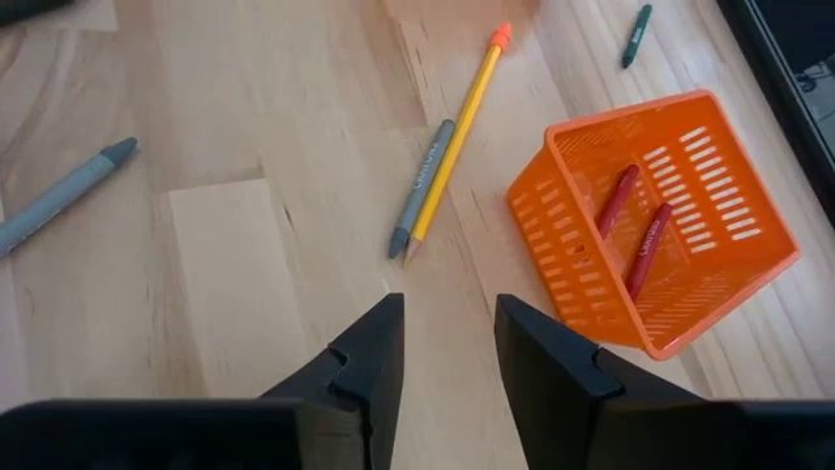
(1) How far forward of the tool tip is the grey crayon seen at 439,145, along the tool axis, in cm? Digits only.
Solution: 13.9
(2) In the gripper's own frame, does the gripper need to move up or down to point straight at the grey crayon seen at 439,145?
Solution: up
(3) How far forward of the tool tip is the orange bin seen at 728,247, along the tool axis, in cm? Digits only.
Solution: 15.4
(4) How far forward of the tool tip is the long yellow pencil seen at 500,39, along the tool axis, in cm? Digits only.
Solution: 20.4
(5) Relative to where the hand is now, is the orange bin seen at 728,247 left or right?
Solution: right
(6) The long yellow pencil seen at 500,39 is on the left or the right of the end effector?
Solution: right
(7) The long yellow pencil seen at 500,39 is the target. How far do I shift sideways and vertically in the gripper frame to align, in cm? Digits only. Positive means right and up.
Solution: 4.4, 7.9
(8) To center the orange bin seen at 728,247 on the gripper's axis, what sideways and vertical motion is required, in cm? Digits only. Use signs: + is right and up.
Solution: 18.9, -4.4
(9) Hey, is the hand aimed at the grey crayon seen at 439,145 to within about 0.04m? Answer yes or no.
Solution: yes
